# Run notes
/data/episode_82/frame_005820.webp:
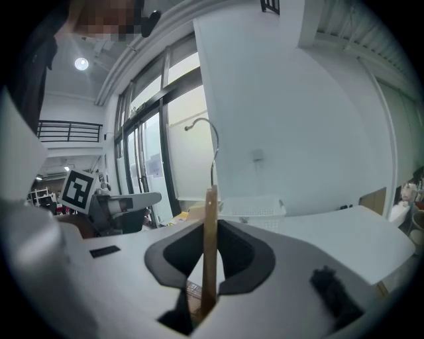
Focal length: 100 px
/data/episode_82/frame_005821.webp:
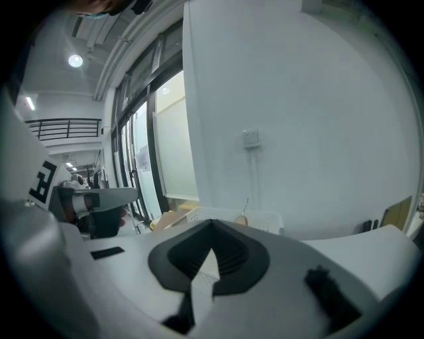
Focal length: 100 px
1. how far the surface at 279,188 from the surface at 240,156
263 millimeters.
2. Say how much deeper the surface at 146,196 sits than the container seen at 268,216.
1380 millimeters.
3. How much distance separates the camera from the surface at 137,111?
1511 millimeters.
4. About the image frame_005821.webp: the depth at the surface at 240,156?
517 millimeters.
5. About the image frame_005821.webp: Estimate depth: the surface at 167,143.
1246 millimeters.
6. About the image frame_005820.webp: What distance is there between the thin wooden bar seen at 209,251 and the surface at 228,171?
813 millimeters.
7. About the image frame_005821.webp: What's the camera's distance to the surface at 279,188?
447 millimeters.
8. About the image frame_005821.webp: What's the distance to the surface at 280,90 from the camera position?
365 millimeters.
